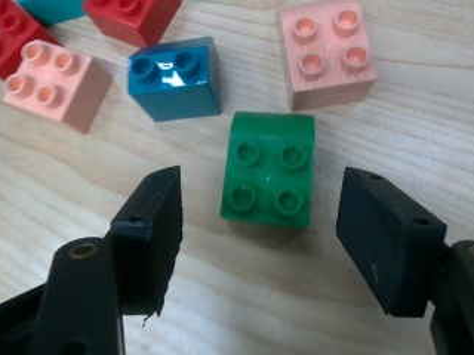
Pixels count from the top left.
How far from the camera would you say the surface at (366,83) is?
0.122 m or so.
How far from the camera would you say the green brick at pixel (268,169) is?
0.119 m or so.
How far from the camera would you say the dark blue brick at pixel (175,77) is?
0.120 m or so.
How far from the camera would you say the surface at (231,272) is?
0.130 m or so.
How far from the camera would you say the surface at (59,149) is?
0.150 m or so.
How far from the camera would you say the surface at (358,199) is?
0.090 m or so.
